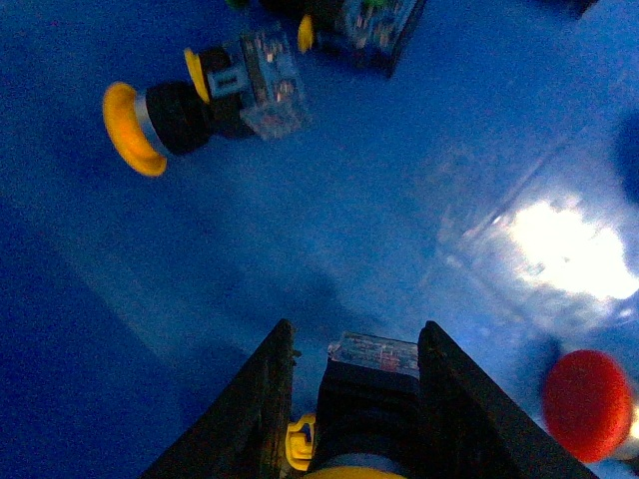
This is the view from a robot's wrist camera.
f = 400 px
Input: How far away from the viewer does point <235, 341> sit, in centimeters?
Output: 17.3 cm
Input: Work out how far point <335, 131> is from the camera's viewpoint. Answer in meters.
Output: 0.168 m
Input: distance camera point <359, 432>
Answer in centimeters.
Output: 8.5 cm
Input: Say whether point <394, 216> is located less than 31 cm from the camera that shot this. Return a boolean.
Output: True
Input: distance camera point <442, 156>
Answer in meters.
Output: 0.159 m
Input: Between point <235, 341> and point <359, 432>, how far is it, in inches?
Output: 3.9 in
